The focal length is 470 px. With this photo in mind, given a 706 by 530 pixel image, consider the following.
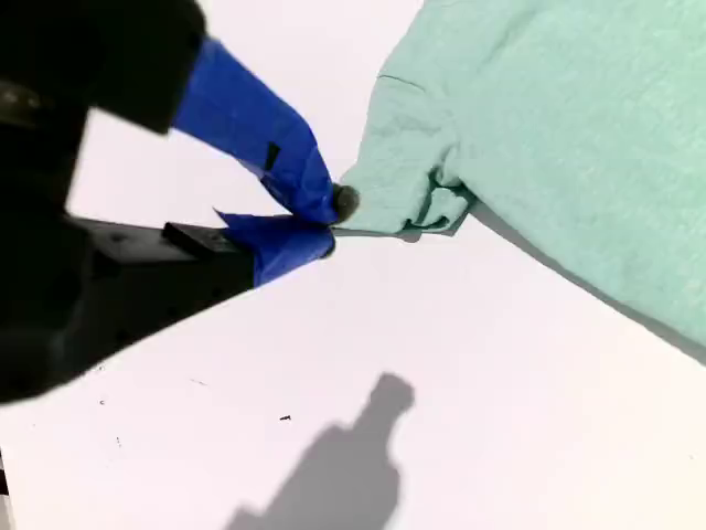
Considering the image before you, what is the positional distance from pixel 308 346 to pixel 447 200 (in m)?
0.09

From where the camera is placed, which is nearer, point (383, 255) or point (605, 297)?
point (605, 297)

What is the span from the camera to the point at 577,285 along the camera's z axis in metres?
0.16

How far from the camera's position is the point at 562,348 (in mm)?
152

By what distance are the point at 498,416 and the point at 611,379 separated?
36 mm

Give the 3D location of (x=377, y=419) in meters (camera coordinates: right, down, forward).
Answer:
(0.000, 0.066, 0.175)

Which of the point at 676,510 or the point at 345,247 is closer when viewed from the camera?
the point at 676,510

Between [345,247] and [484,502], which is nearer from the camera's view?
[484,502]

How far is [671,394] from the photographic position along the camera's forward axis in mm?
131

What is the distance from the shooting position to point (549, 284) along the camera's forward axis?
16.4 cm

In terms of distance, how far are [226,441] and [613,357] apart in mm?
162

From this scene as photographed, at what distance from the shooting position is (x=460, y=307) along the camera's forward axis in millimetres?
178

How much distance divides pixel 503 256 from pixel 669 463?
0.274ft

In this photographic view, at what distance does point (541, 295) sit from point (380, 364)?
0.07m

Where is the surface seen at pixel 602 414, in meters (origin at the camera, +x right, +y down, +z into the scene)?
(0.064, 0.050, 0.138)

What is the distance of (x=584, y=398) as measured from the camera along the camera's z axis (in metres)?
0.14

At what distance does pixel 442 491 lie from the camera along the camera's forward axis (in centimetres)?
15.1

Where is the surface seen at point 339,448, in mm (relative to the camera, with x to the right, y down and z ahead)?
(-14, 79, 178)

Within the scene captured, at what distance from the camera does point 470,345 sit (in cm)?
16.9

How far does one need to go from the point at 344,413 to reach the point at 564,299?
0.09 m

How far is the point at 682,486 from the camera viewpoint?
0.398ft
